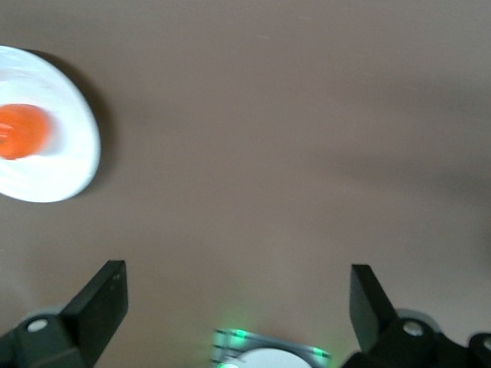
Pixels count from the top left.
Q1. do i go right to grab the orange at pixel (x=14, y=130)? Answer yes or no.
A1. No

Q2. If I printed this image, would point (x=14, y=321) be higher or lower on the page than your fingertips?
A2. Lower

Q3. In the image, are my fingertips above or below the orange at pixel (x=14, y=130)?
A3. Below

